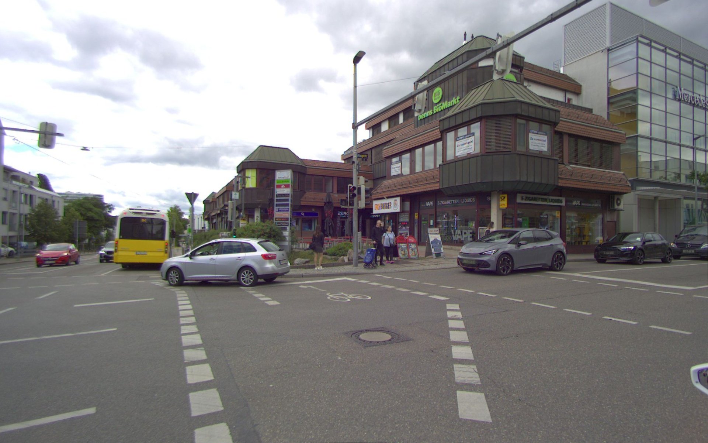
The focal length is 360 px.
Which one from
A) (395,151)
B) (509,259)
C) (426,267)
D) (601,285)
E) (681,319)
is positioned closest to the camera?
(681,319)

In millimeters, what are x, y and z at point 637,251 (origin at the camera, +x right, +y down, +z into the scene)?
(12445, 1162, 16094)

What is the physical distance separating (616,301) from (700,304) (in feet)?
4.54

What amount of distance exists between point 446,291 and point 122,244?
1780 cm

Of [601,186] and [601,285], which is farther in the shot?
[601,186]

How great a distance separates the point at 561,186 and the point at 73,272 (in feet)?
84.2

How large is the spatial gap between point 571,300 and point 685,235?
59.6ft

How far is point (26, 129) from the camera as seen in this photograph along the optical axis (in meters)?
14.1

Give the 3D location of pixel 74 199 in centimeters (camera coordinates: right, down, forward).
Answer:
(-5868, -491, 7542)

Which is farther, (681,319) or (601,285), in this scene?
(601,285)

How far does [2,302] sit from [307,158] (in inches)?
1228

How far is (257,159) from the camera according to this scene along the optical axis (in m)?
34.3

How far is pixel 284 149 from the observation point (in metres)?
36.6

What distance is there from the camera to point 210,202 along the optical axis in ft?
247

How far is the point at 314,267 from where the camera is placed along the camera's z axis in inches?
552

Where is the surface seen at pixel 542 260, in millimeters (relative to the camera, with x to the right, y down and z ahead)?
(6681, 1269, 13052)

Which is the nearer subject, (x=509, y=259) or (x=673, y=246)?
(x=509, y=259)

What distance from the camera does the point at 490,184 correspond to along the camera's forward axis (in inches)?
729

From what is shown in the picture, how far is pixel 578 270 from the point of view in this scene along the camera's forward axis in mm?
12122

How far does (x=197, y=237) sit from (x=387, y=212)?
28223 millimetres

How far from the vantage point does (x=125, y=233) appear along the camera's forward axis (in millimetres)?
19089

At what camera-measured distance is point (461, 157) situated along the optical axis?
19440 millimetres

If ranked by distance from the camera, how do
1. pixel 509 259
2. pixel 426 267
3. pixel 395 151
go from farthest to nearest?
pixel 395 151, pixel 426 267, pixel 509 259
